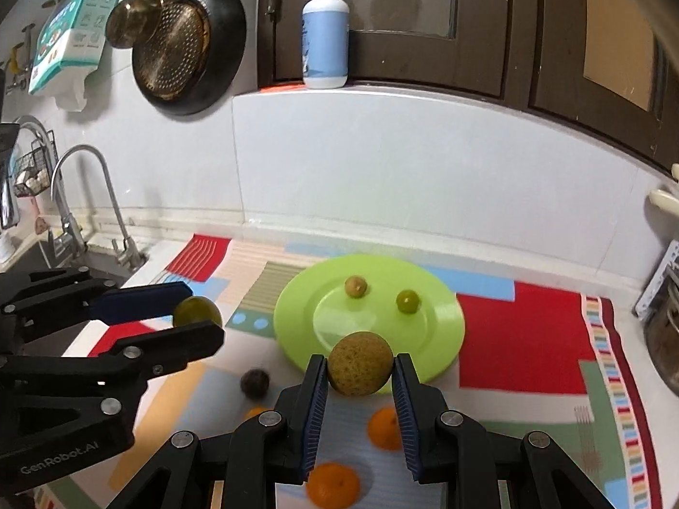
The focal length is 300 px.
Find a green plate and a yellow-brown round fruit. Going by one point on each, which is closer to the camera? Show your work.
Green plate: pixel (313, 313), depth ≈ 34.8 cm
Yellow-brown round fruit: pixel (362, 357), depth ≈ 10.6 cm
Compare the depths: 10.6 < 34.8
Answer: yellow-brown round fruit
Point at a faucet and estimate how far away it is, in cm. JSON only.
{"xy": [129, 257], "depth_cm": 41.6}
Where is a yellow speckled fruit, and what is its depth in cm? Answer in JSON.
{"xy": [196, 309], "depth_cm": 12.8}
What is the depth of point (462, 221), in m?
0.382
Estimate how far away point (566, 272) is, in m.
0.375
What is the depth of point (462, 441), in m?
0.065
